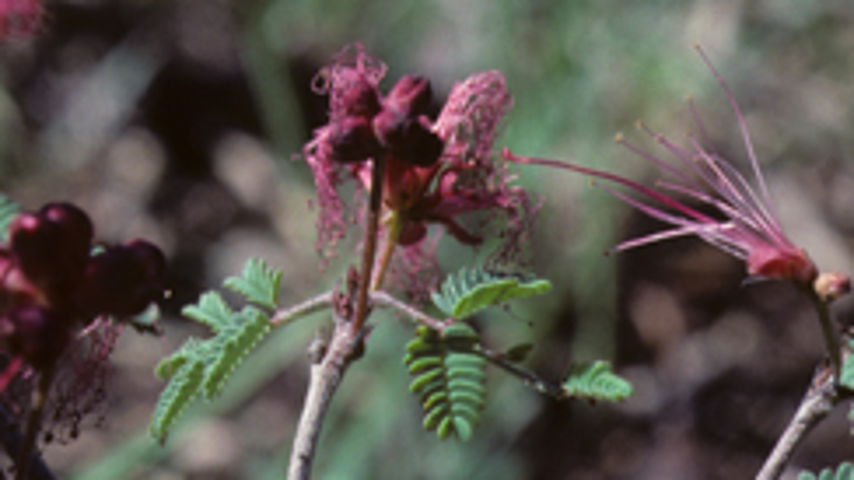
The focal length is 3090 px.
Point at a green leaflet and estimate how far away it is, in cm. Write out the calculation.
Location: (208, 359)
Opposite edges: (148, 432), (250, 306)
Apparent span = sqrt((250 - 148)^2 + (432 - 306)^2) = 162 px
Actual span ≈ 1.6 cm
Distance = focal length * actual span / apparent span = 3090 * 1.6 / 162 = 30.5 cm
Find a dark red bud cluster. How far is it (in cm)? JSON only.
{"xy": [54, 282], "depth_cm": 26.6}
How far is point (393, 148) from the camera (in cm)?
28.3
